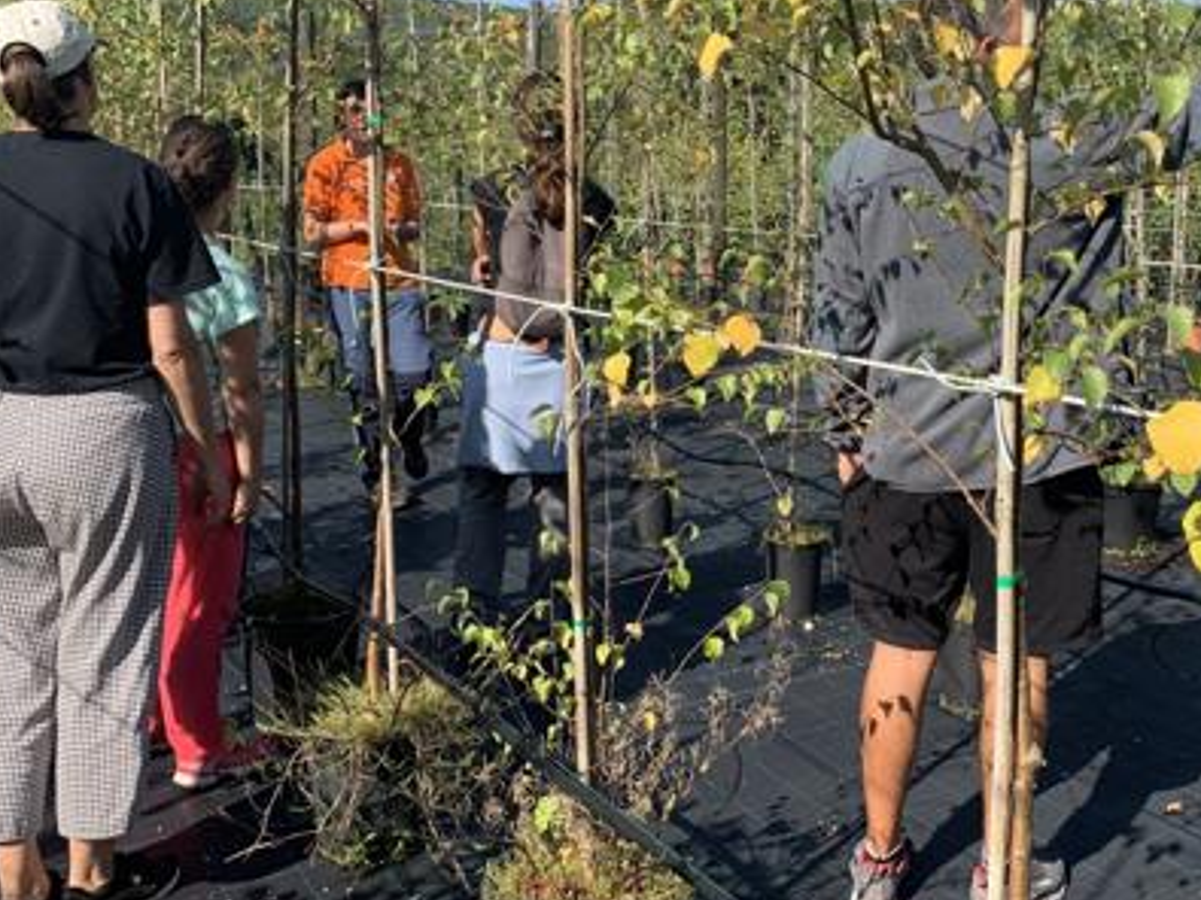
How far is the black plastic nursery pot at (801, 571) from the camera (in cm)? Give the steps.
Edges: (807, 522), (791, 622)
Physical size ≈ 37.6 cm
Size in pixels = √((807 − 791)² + (622 − 522)²) = 101 px
Focal length ≈ 1340 px
Depth = focal length × physical size ÷ size in pixels = 1340 × 37.6 ÷ 101 = 498.9 cm
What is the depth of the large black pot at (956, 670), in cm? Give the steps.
Edges: (961, 620), (961, 719)
Physical size ≈ 30.4 cm
Size in pixels = 719 − 620 = 99 px
Depth = focal length × physical size ÷ size in pixels = 1340 × 30.4 ÷ 99 = 411.5 cm
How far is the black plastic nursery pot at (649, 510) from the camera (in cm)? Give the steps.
Edges: (651, 478), (653, 552)
Physical size ≈ 34.3 cm
Size in pixels = √((653 − 651)² + (552 − 478)²) = 74 px
Depth = focal length × physical size ÷ size in pixels = 1340 × 34.3 ÷ 74 = 621.1 cm
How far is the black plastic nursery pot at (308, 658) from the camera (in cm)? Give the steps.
Edges: (295, 576), (295, 724)
Physical size ≈ 39.5 cm
Size in pixels = 724 − 576 = 148 px
Depth = focal length × physical size ÷ size in pixels = 1340 × 39.5 ÷ 148 = 357.6 cm
